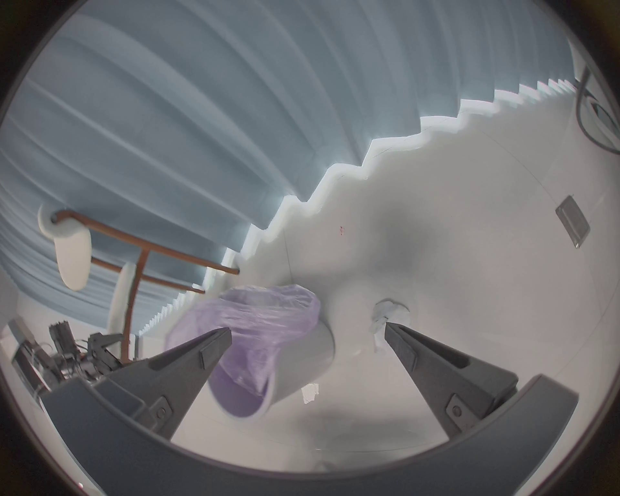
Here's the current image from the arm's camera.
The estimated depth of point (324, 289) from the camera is 49.0 cm.
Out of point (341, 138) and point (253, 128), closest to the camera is point (253, 128).
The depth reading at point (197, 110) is 29.4 cm.
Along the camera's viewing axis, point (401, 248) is 40.5 cm out.
